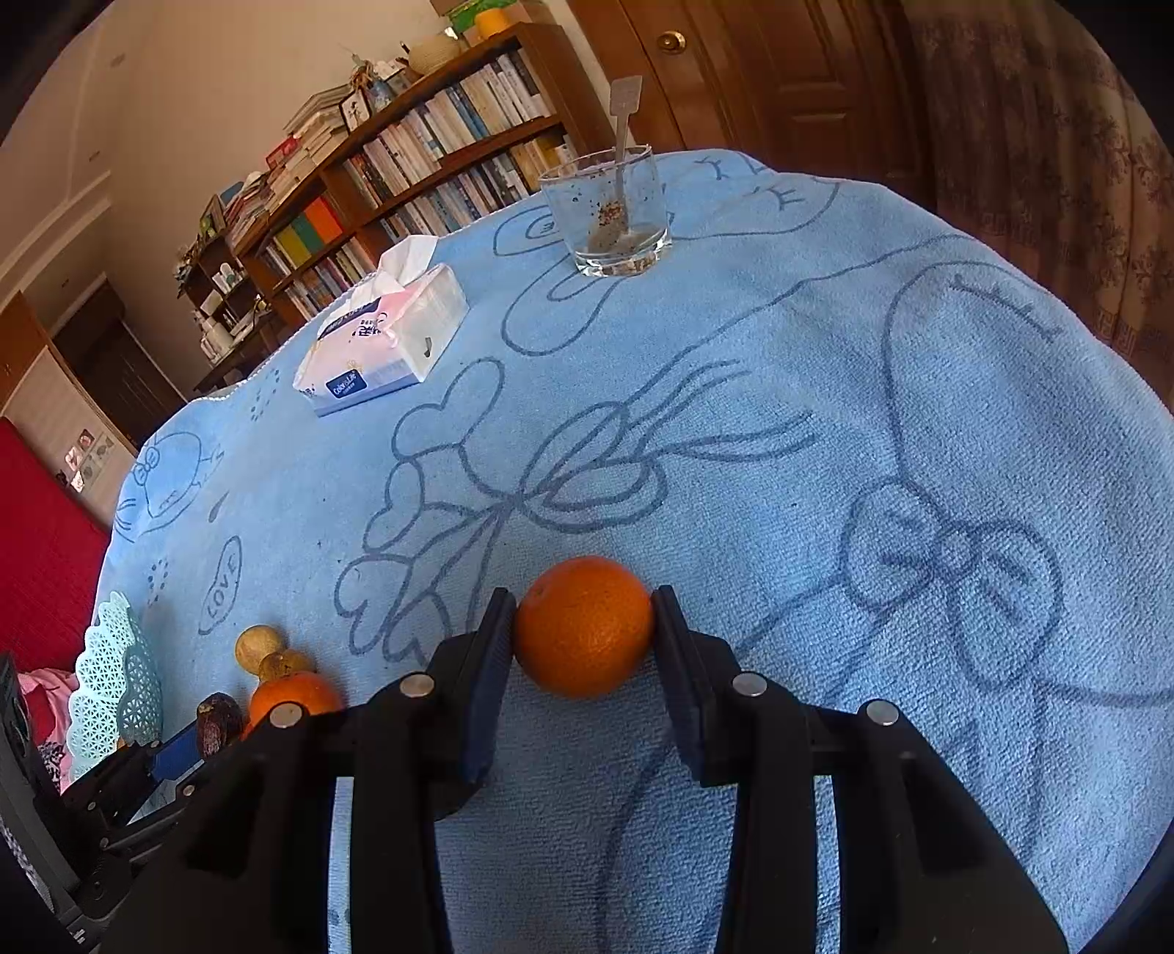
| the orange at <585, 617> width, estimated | 3.3 cm |
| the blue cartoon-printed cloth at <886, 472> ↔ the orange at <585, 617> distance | 10.3 cm |
